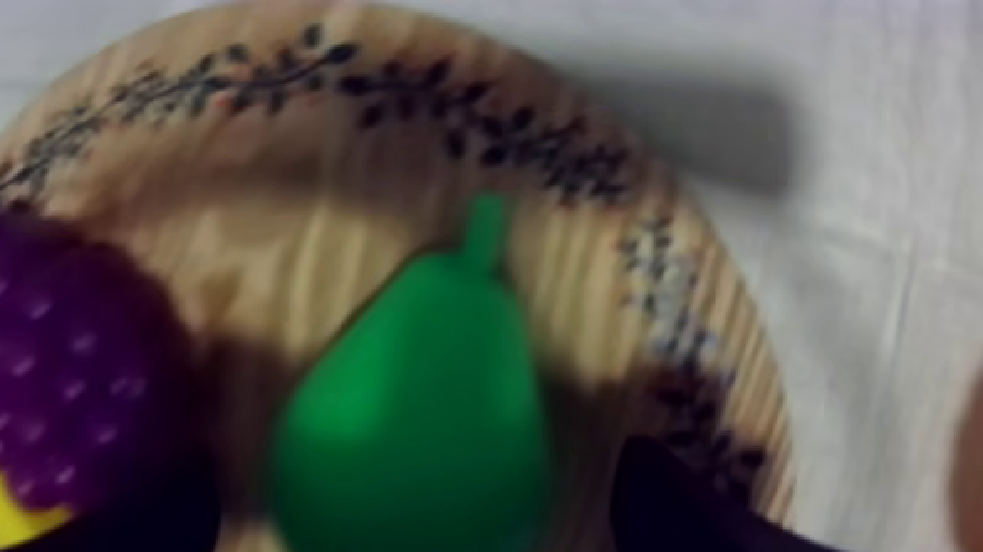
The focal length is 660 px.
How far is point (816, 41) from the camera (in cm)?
15.8
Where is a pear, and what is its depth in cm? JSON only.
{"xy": [411, 438], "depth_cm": 12.4}
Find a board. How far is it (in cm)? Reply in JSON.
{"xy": [359, 183], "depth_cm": 16.6}
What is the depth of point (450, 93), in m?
0.159
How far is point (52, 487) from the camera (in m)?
0.137
